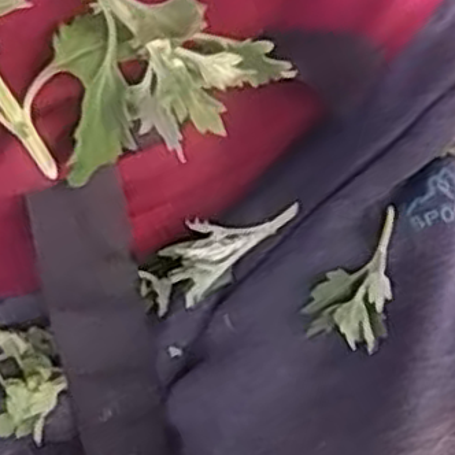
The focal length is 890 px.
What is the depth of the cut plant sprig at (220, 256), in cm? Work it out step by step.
Endpoints: (140, 292), (298, 204)
Actual size ≈ 6.5 cm
Size in the image = √((298 − 140)² + (292 − 204)²) = 181 px
Distance = focal length × actual size / size in the image = 890 × 6.5 / 181 = 32.0 cm
